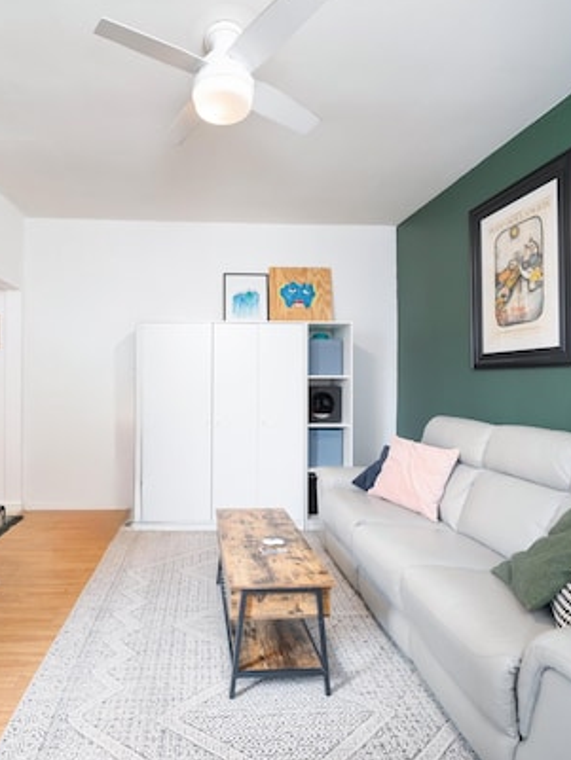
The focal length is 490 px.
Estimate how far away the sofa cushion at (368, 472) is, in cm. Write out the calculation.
Opposite edges: (389, 446), (353, 485)
Physical size ≈ 35.6 cm
Apparent size = √((389 − 353)² + (485 − 446)²) = 53 px
Distance = focal length × physical size ÷ apparent size = 490 × 35.6 ÷ 53 = 329.1 cm
